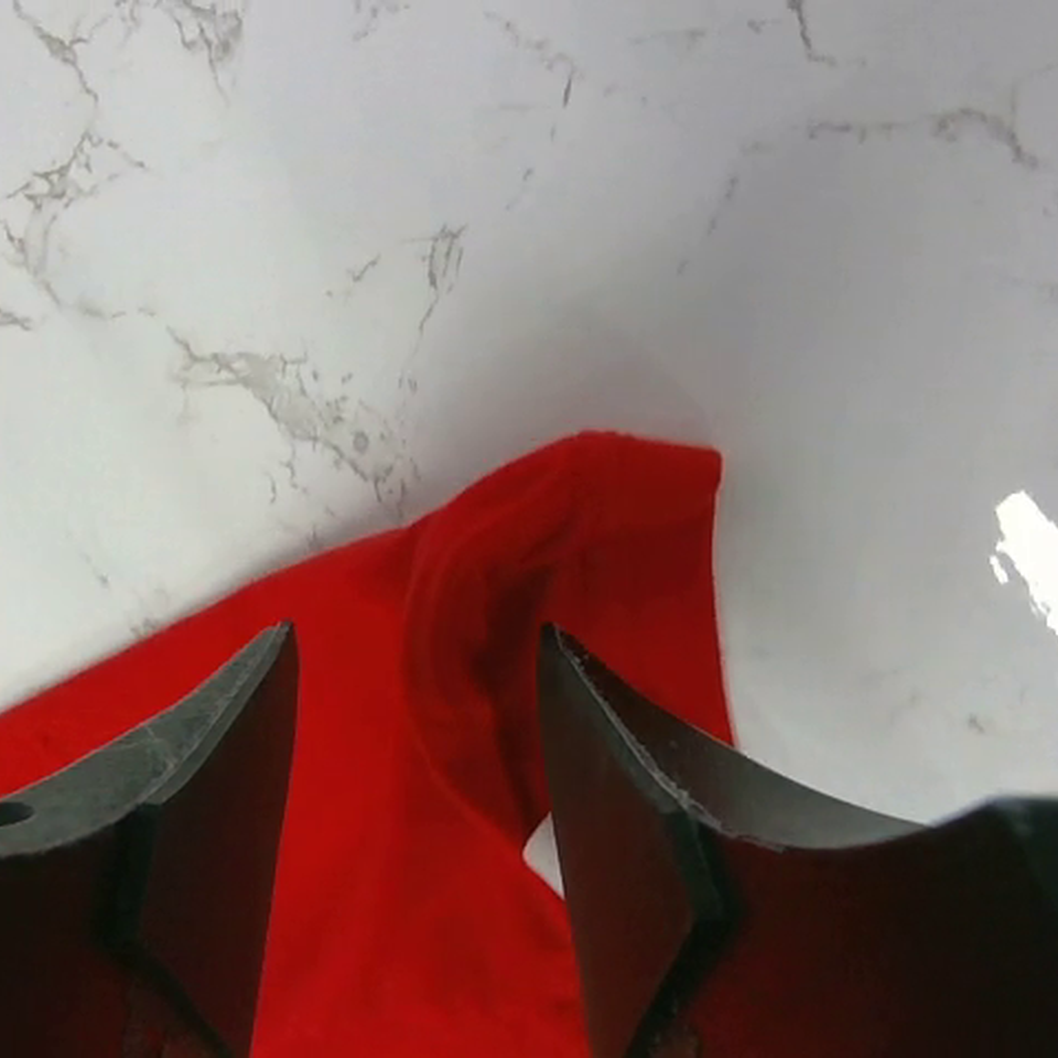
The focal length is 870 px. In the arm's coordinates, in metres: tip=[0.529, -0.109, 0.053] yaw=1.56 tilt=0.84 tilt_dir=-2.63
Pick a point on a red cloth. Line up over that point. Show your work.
Red cloth: pixel (417, 942)
Going straight down, the gripper lands at: (475, 619)
Error right in the image ≈ -0.015 m
Error up in the image ≈ -0.078 m
Image right, in the arm's axes = (cos(yaw), sin(yaw)) = (cos(1.56), sin(1.56)) = (0.011, 1.000)
Image up, in the arm's axes = (-sin(yaw), cos(yaw)) = (-1.000, 0.011)
Move = error right × image right + error up × image up = -0.015 × (0.011, 1.000) + (-0.078) × (-1.000, 0.011) = (0.078, -0.016) m
Target = tip + move = (0.529, -0.109) + (0.078, -0.016) = (0.607, -0.125) m
Distance to move = √(0.078² + (-0.016)²) = 0.080 m
Lined up to begin with (within 0.02 m)? 0.080 ≥ 0.02, so no
